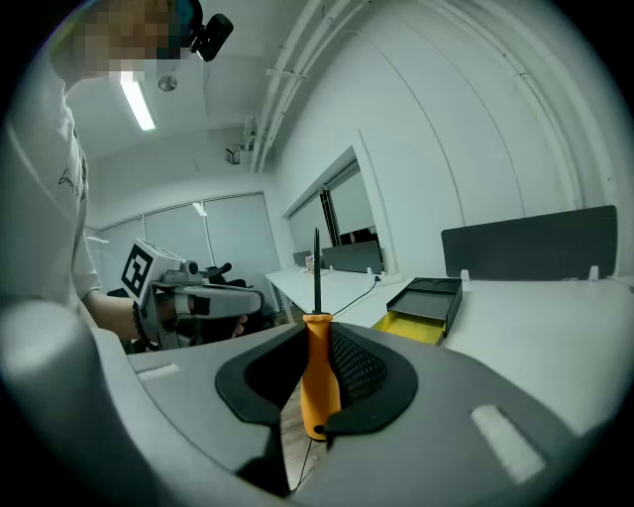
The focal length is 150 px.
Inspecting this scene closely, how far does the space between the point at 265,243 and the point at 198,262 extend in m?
1.289

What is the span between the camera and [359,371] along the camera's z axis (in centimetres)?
6.5

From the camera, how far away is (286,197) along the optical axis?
8.264 ft

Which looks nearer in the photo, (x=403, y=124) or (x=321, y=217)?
(x=403, y=124)

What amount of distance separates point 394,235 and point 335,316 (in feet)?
2.229

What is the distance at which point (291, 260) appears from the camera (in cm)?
298.0

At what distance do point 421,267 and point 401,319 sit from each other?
524mm

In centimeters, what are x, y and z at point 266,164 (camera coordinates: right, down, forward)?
(-109.6, -183.9, 286.2)

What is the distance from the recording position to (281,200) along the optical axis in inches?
109.01

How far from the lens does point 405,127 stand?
0.660 metres

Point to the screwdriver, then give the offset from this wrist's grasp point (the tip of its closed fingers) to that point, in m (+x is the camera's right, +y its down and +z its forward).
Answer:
(319, 371), offset (0.008, 0.040, -0.011)

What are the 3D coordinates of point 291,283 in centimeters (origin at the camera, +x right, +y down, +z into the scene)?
(-26.6, 33.7, 147.4)

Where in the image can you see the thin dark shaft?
[317,269]

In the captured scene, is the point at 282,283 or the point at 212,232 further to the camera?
the point at 212,232

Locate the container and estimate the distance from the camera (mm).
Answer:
(423, 307), 395 mm

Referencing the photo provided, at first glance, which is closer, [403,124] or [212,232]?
[403,124]

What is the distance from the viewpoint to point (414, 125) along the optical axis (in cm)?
61.1

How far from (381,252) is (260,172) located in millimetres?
2923

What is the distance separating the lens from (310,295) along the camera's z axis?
982mm

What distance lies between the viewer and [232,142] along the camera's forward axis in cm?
242.0
